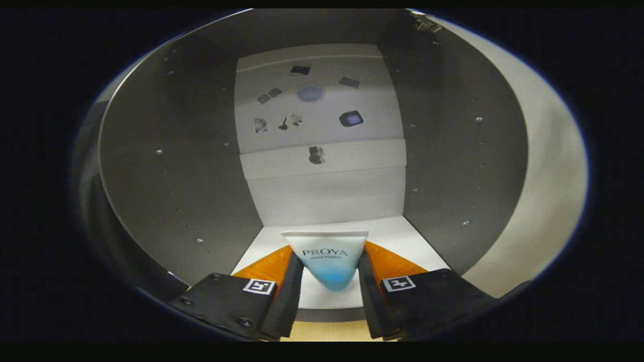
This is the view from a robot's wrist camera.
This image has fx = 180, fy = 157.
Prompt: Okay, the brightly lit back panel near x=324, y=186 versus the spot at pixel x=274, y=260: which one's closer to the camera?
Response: The spot at pixel x=274, y=260

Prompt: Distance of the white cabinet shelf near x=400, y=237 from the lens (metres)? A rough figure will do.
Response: 0.32m

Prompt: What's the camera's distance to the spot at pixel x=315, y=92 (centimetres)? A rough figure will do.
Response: 32cm

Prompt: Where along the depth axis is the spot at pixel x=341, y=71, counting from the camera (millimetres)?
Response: 304mm

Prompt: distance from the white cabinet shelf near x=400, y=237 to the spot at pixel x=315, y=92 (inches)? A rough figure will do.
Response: 15in

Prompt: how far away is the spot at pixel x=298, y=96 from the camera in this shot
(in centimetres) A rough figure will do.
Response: 33cm

